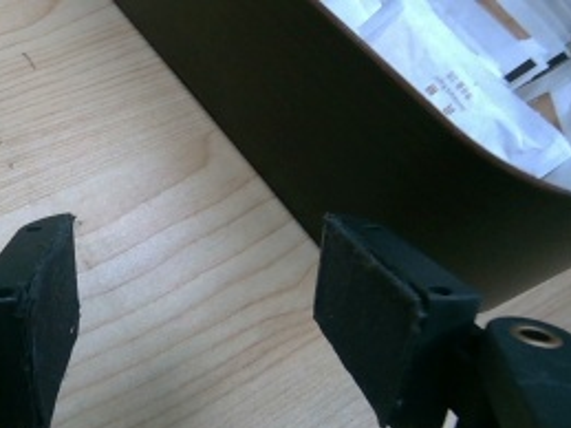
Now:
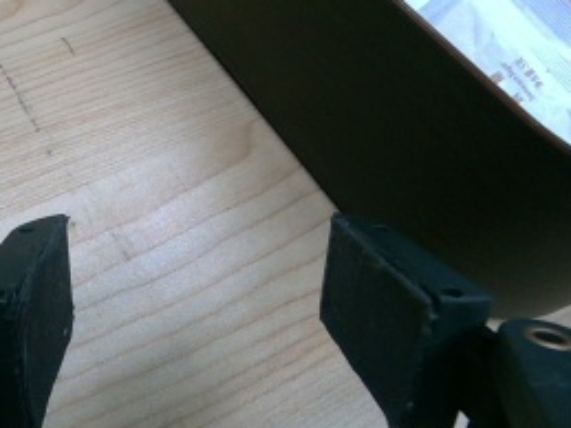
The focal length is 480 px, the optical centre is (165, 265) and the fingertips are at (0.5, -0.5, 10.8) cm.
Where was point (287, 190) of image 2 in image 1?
[244, 198]
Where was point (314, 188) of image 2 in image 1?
[269, 196]
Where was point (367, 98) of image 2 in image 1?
[313, 110]
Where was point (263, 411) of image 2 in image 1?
[223, 412]
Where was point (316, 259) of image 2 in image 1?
[273, 263]
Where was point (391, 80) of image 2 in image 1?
[333, 93]
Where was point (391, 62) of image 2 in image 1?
[332, 77]
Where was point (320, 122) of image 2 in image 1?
[272, 133]
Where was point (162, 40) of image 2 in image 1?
[121, 55]
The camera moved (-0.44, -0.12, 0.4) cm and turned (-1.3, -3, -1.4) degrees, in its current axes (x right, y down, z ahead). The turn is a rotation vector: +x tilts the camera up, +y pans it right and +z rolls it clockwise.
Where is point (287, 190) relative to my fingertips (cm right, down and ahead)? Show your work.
Match in image 1: (244, 198)
Lens distortion: small
Without the rotation = (244, 198) rotated by (1.3, 3, 1.4) degrees = (272, 188)
Disparity in x = 272 − 287 = -15 px
Pixels from centre = 272 − 165 = 107 px
Depth = (focal length × move right − pixels from centre × move ahead) ÷ disparity = (480 × (-0.44) − 107 × 0.4) ÷ (-15) = (-211.2 − 42.8) ÷ (-15) = -254 ÷ (-15) = 16.9 cm
Right of the camera = (x − centre x) × depth ÷ focal length = (287 − 165) × 16.9 ÷ 480 = 4.3 cm
Down from the camera = (y − centre y) × depth ÷ focal length = (190 − 265) × 16.9 ÷ 480 = -2.6 cm
Offset = (right, down, depth) − fingertips = (4.3, -2.6, 16.9) − (0.5, -0.5, 10.8) = (3.8, -2.1, 6.1) cm
Would closing now pinch that exact spot? no
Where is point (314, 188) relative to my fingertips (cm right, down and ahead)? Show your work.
Match in image 1: (269, 196)
Lens distortion: small
Without the rotation = (269, 196) rotated by (1.3, 3, 1.4) degrees = (298, 187)
Disparity in x = 298 − 314 = -16 px
Pixels from centre = 298 − 165 = 133 px
Depth = (focal length × move right − pixels from centre × move ahead) ÷ disparity = (480 × (-0.44) − 133 × 0.4) ÷ (-16) = (-211.2 − 53.2) ÷ (-16) = -264.4 ÷ (-16) = 16.5 cm
Right of the camera = (x − centre x) × depth ÷ focal length = (314 − 165) × 16.5 ÷ 480 = 5.1 cm
Down from the camera = (y − centre y) × depth ÷ focal length = (188 − 265) × 16.5 ÷ 480 = -2.6 cm
Offset = (right, down, depth) − fingertips = (5.1, -2.6, 16.5) − (0.5, -0.5, 10.8) = (4.6, -2.1, 5.7) cm
Would closing now pinch that exact spot? no
